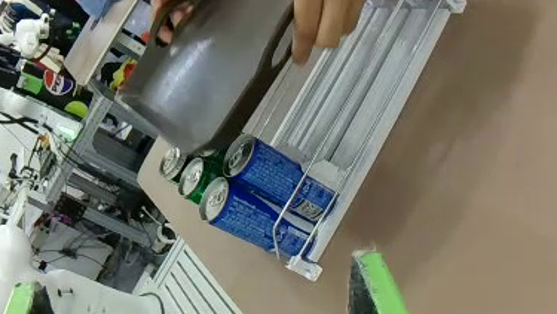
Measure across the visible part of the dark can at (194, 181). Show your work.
Actual span ~ 5.2 cm
Edges: (184, 197), (208, 161)
Apparent span = sqrt((208 - 184)**2 + (197 - 161)**2) = 43 px
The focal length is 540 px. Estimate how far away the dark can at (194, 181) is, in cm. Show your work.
Distance = focal length * actual span / apparent span = 540 * 5.2 / 43 = 65.3 cm
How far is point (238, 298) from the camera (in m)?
0.692
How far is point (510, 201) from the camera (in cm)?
43.8
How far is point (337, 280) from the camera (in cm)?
56.7
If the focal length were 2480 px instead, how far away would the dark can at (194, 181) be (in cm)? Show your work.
Distance = focal length * actual span / apparent span = 2480 * 5.2 / 43 = 299.9 cm
